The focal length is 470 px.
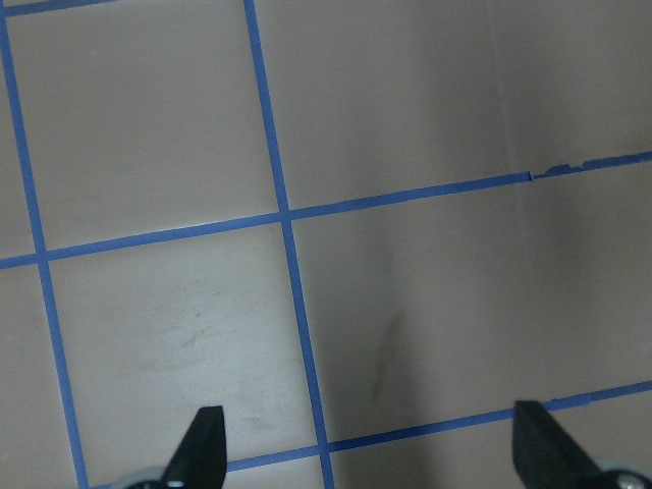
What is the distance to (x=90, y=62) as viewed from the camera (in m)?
0.461

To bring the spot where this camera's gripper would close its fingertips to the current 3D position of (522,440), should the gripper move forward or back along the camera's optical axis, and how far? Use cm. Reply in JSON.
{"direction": "back", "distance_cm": 2.2}

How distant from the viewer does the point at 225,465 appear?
14.8 centimetres

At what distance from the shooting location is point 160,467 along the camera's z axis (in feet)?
1.553

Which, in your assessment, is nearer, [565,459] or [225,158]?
[565,459]

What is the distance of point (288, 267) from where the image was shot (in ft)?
1.561

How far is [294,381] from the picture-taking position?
1.570 ft

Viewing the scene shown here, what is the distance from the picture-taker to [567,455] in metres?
0.113

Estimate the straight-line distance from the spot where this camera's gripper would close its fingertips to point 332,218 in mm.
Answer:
328

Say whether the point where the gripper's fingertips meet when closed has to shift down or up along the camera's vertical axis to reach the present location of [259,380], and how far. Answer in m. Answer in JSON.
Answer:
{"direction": "down", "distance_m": 0.080}

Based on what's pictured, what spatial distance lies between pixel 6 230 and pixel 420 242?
41.1cm

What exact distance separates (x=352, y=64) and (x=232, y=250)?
22.2cm

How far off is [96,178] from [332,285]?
0.257 meters

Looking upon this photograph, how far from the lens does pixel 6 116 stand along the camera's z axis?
0.458 meters

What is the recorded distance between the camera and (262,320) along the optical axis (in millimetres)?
476

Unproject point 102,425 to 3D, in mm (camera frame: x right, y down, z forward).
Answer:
(-228, 182, 470)

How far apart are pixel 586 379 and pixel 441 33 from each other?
38.9cm

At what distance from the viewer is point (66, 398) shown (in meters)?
0.467

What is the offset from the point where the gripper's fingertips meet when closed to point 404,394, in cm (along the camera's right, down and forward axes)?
(6.5, 9.7, 32.4)

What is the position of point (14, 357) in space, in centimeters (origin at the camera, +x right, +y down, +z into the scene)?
(-31.2, 11.2, 46.4)

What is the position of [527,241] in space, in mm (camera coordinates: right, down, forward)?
(203, -2, 487)

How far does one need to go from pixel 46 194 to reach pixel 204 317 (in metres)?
0.196

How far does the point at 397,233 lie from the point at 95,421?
35.7 centimetres
